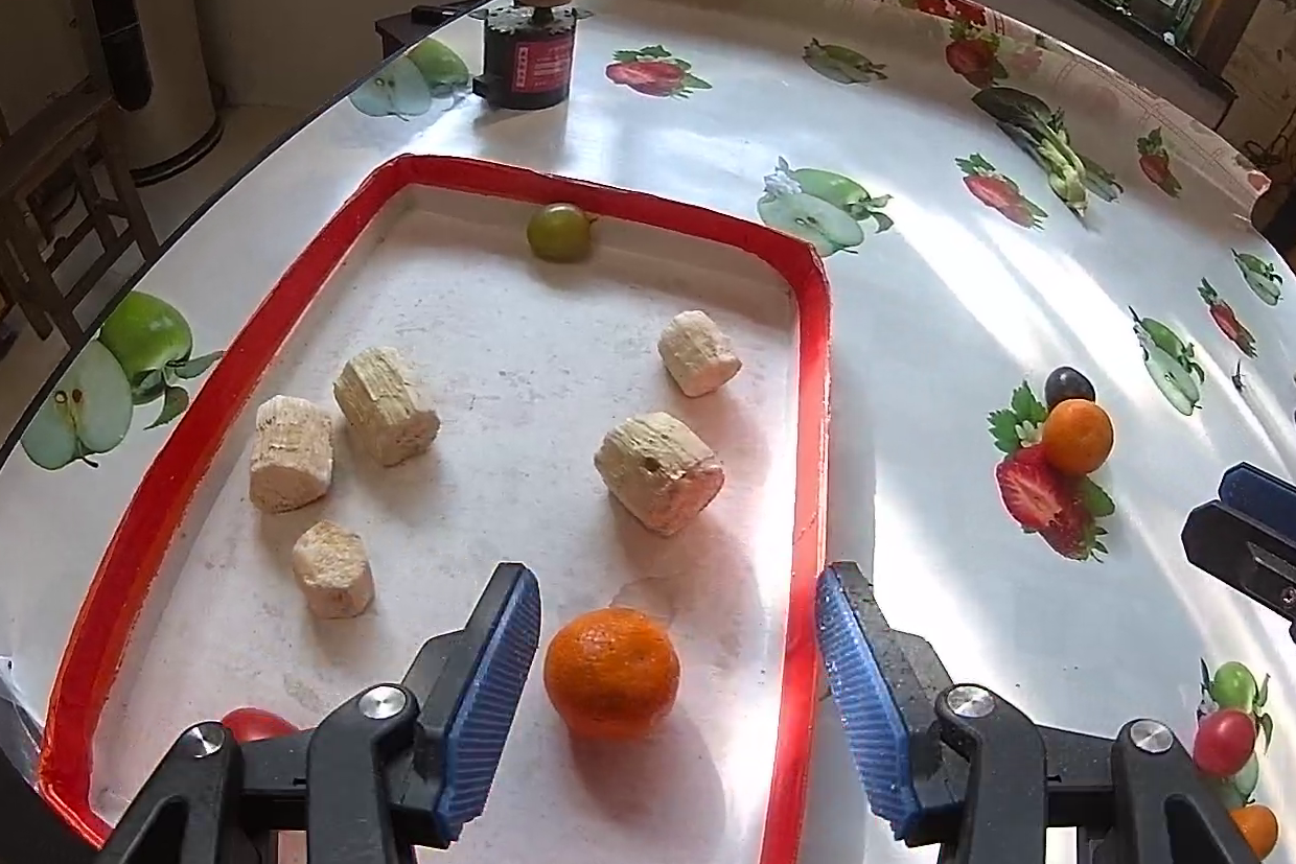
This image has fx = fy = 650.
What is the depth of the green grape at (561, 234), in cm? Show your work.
Actual size: about 2.9 cm
Edge pixels: (526, 234), (592, 234)
Apparent size = 592 - 526 = 66 px
Depth = focal length * actual size / apparent size = 650 * 2.9 / 66 = 28.6 cm
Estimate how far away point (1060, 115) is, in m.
0.479
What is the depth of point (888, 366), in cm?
28.5
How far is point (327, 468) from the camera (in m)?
0.182
